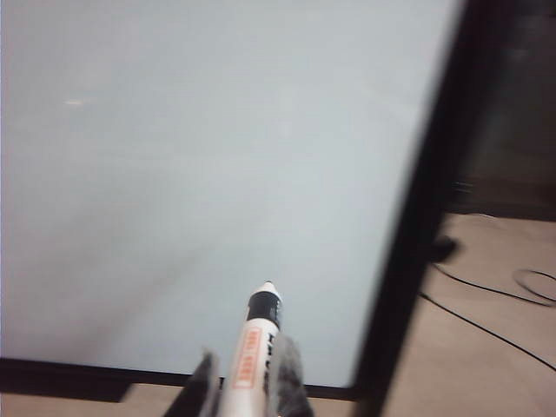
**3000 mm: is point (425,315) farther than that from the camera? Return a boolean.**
false

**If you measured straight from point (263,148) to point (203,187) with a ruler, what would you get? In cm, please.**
Roughly 5.8 cm in a straight line.

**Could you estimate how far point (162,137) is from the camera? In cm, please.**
About 29.7 cm from the camera.

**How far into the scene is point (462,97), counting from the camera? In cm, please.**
Point (462,97) sits about 26.5 cm away.

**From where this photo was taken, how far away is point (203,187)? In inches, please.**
The depth is 12.3 in.

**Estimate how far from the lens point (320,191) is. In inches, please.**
The camera is 12.2 in from point (320,191).

